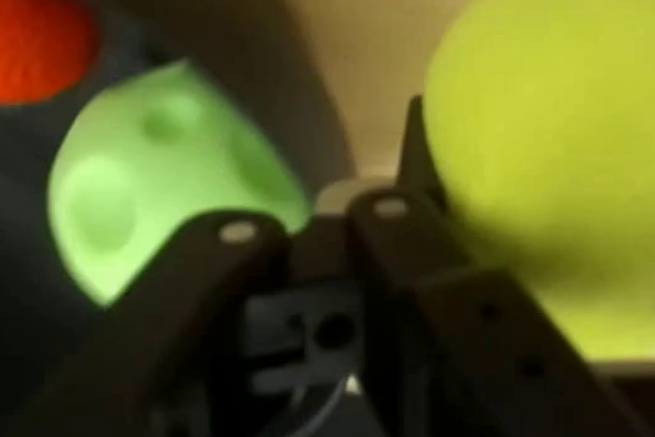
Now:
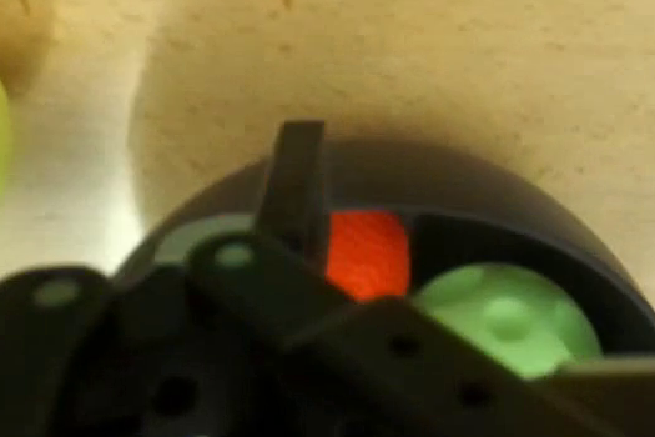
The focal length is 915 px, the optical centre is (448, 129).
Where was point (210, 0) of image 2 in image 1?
out of view
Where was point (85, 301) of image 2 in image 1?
on the gripper
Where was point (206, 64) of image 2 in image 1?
out of view
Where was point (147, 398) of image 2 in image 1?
on the gripper
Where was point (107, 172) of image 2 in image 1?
out of view
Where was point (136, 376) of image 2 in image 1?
on the gripper
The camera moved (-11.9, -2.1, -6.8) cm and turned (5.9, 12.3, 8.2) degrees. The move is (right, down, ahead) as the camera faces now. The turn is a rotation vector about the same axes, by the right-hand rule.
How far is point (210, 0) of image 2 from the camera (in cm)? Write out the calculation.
In image 1: out of view, so can't triangulate
Depth by eye ≈ 23.8 cm
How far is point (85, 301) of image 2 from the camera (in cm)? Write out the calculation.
In image 1: it moves with the camera, so can't triangulate
Depth by eye ≈ 10.1 cm
